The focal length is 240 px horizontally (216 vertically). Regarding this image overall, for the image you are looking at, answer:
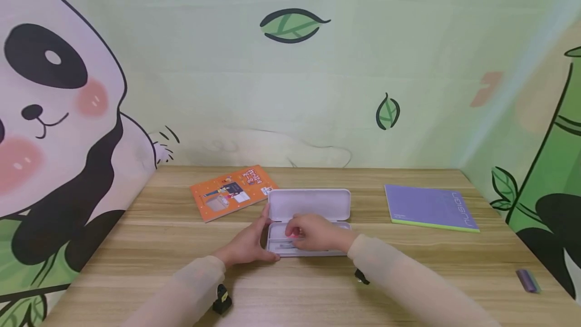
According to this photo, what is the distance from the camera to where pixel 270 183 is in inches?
27.76

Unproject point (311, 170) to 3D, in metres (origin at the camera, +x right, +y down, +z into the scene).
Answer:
(0.059, 0.025, 0.794)

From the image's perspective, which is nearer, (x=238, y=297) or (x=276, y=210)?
(x=238, y=297)

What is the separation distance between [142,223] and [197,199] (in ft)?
0.47

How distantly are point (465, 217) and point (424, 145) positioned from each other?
0.808ft

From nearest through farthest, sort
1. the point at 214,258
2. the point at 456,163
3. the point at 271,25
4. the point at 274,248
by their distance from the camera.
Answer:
the point at 214,258 < the point at 271,25 < the point at 274,248 < the point at 456,163

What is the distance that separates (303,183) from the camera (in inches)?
28.93

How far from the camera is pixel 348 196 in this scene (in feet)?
1.91

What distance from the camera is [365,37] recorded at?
49.9cm

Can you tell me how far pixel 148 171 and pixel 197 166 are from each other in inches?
5.70

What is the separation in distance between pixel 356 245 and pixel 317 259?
0.503 feet

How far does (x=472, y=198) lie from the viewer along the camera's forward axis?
0.68m

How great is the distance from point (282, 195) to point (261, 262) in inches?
6.87

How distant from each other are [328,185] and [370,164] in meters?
0.17

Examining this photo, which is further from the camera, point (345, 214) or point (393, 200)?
point (393, 200)

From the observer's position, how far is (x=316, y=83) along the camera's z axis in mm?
573

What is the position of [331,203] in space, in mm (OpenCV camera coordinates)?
(91, 110, 586)

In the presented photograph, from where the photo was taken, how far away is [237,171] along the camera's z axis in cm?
76.0

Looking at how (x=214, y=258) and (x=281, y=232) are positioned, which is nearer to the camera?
(x=214, y=258)

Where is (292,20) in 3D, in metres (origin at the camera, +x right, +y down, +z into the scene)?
(-0.004, -0.318, 0.470)

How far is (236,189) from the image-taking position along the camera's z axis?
2.248 feet

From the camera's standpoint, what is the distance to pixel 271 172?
31.03 inches

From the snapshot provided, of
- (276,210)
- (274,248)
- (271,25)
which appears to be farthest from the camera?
(276,210)
